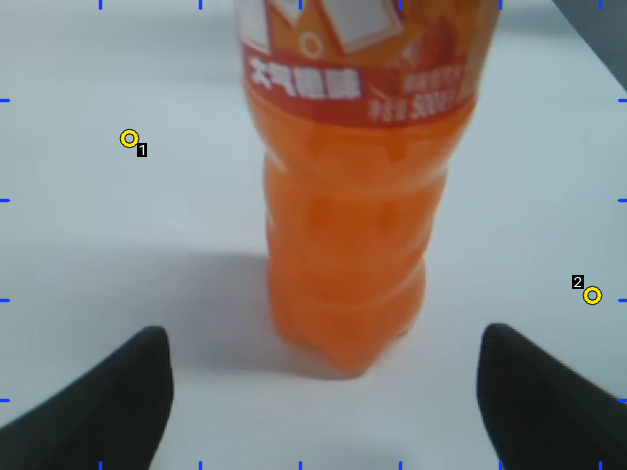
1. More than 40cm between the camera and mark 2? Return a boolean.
False
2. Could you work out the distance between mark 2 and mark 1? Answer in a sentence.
My estimate is 23.9cm.
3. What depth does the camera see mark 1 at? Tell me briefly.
Somewhere near 26.7cm.
